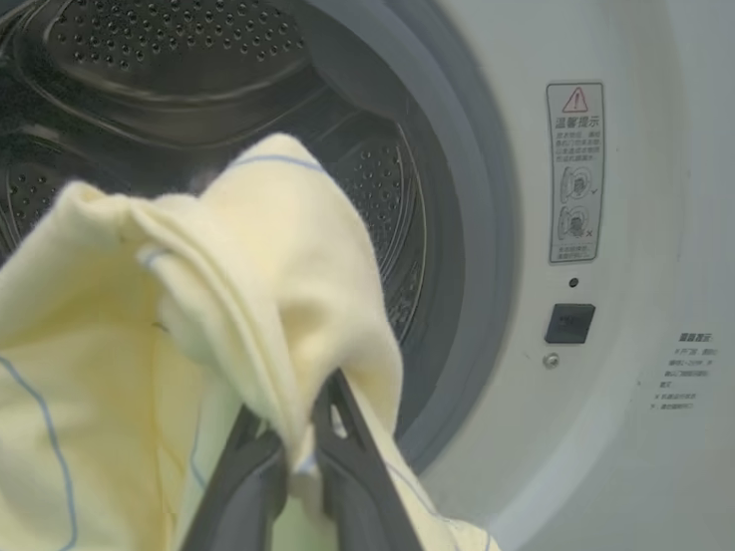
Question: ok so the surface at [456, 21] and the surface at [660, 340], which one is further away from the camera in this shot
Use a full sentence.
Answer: Between the surface at [456, 21] and the surface at [660, 340], the one lying at greater depth is the surface at [660, 340].

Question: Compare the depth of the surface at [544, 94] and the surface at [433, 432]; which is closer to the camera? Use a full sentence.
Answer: Of the two, the surface at [544, 94] and the surface at [433, 432], the one nearest the camera is the surface at [544, 94].

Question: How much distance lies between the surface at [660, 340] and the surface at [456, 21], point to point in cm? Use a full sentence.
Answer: The actual distance between the surface at [660, 340] and the surface at [456, 21] is close to 17.9 centimetres.

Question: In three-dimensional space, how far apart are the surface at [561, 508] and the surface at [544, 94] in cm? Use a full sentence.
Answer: The segment joining the surface at [561, 508] and the surface at [544, 94] has a length of 22.0 centimetres.

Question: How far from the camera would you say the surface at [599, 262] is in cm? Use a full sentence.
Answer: The estimated depth of the surface at [599, 262] from the camera is 25.8 centimetres.

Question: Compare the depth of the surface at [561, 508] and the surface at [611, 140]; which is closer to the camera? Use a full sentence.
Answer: Of the surface at [561, 508] and the surface at [611, 140], the camera is closer to the surface at [611, 140].

